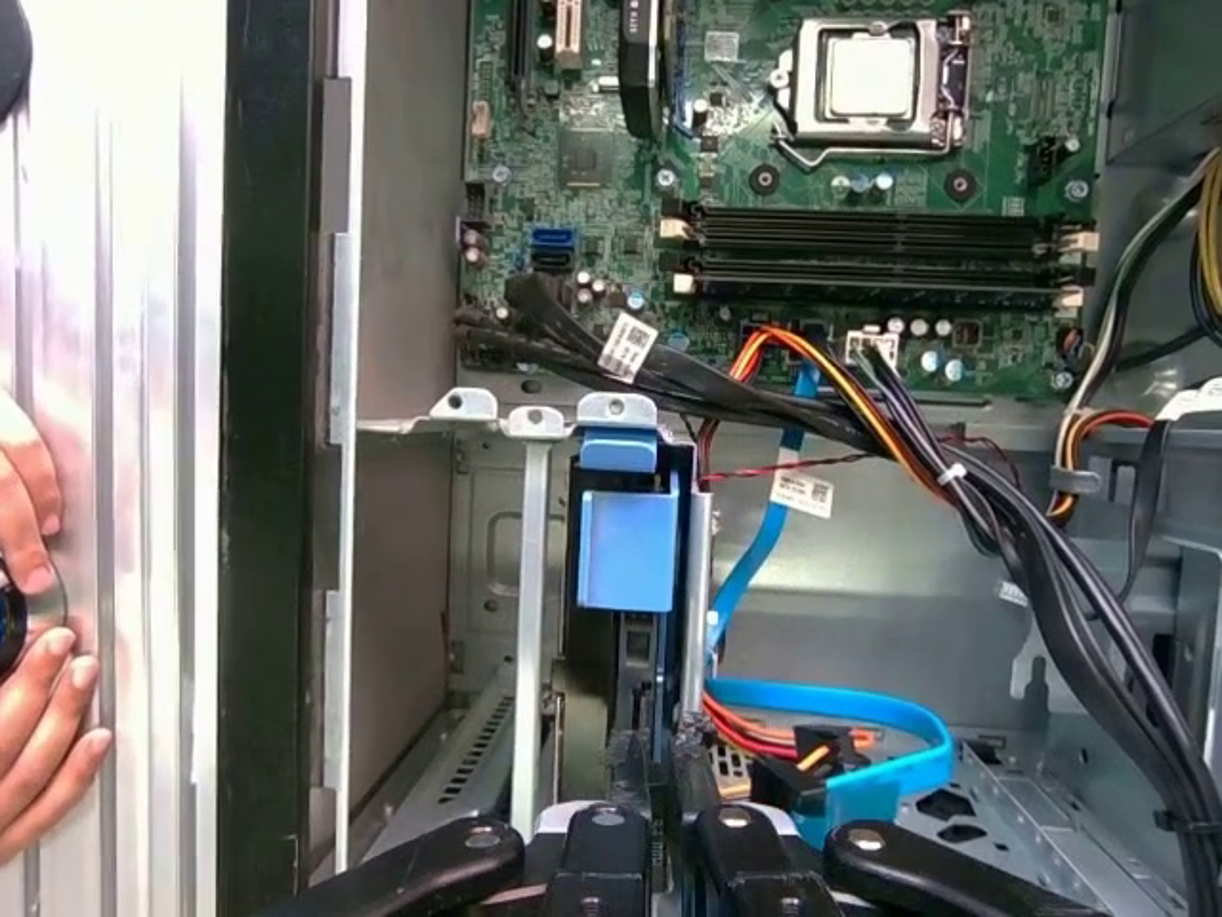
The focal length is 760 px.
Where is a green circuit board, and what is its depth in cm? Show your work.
Position in the image: (558, 161)
Opposite edges: (469, 181), (1091, 200)
Size in pixels = sqrt((1091 - 469)^2 + (200 - 181)^2) = 622 px
Actual size: about 24.1 cm
Distance = focal length * actual size / size in pixels = 760 * 24.1 / 622 = 29.4 cm
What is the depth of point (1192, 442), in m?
0.218
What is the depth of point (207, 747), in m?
0.354
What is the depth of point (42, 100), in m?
0.338
